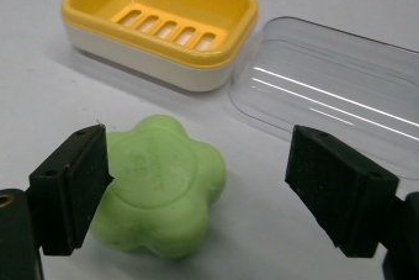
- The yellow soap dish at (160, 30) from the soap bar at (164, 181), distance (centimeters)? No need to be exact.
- 16cm
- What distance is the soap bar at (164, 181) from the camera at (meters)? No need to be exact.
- 0.11m
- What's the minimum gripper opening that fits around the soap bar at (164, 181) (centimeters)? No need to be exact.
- 4cm
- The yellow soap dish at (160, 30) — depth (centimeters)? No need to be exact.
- 22cm
